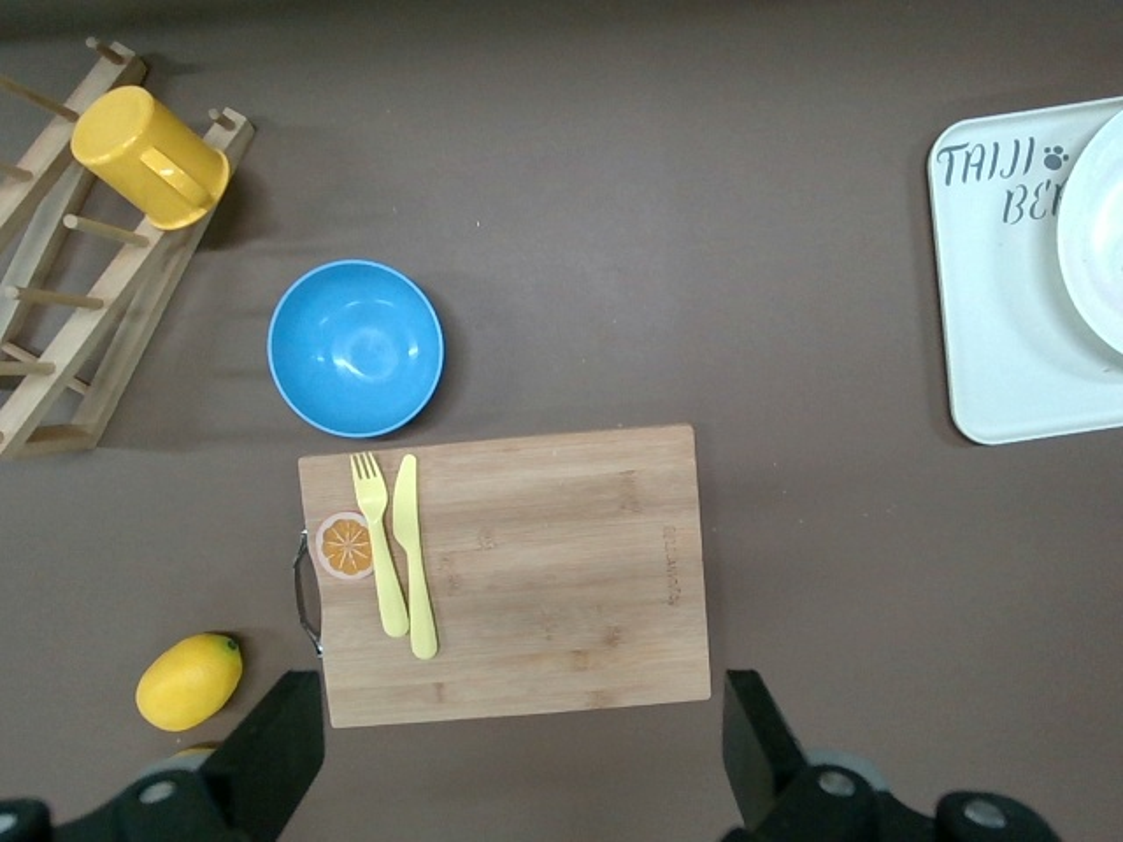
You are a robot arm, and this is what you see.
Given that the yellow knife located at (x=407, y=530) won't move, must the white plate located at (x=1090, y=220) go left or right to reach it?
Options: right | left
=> left
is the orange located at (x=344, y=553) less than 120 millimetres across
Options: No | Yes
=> Yes
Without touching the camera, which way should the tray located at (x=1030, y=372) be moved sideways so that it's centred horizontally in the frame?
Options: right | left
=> left
